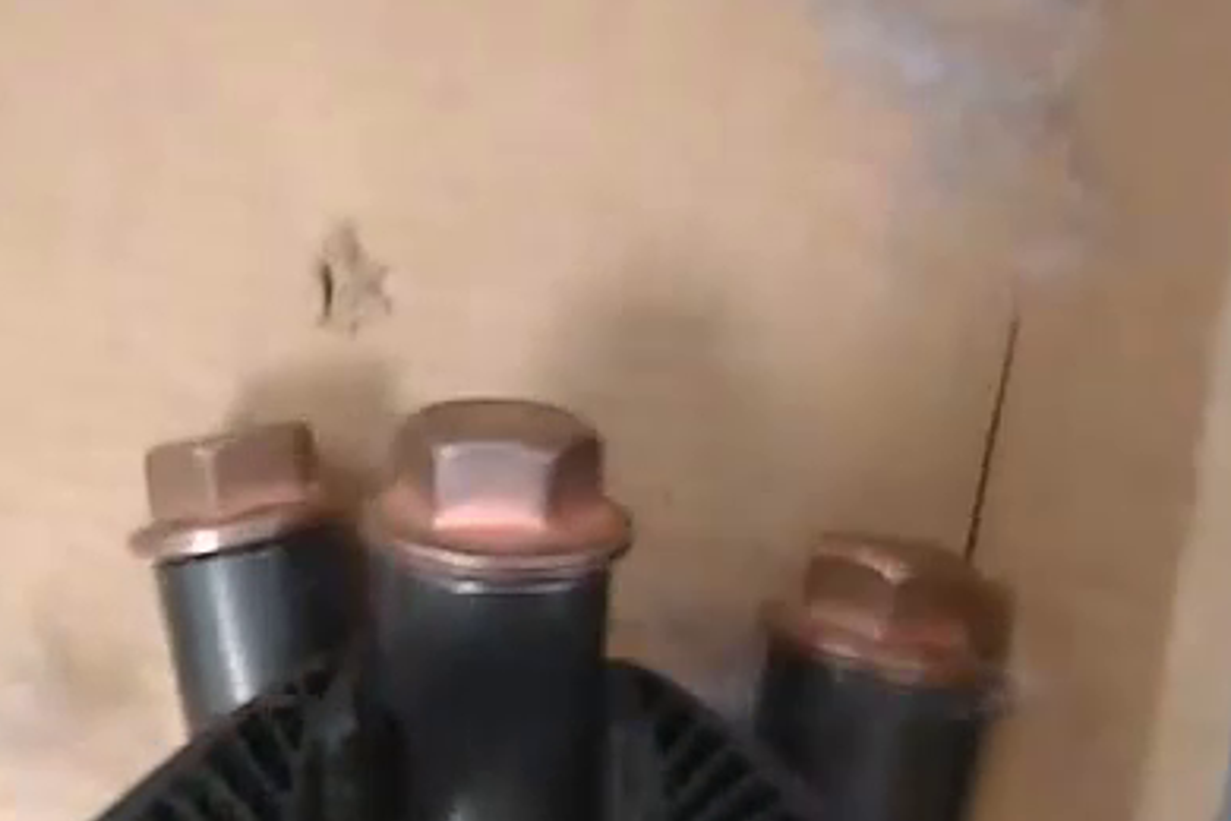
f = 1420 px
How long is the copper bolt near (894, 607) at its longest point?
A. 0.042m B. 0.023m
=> B
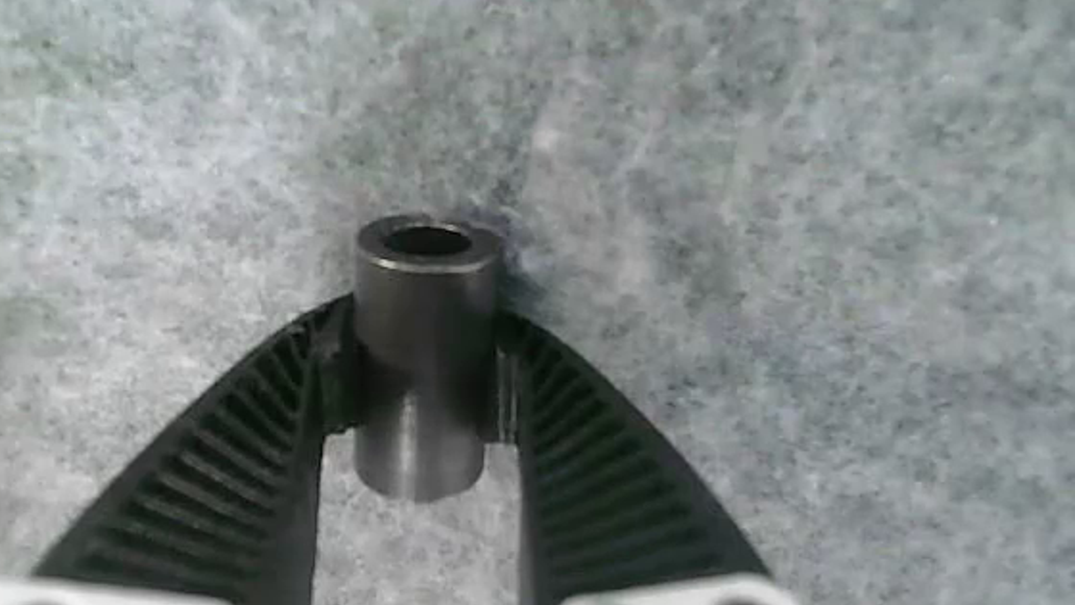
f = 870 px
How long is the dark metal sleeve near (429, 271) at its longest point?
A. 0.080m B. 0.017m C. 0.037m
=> C
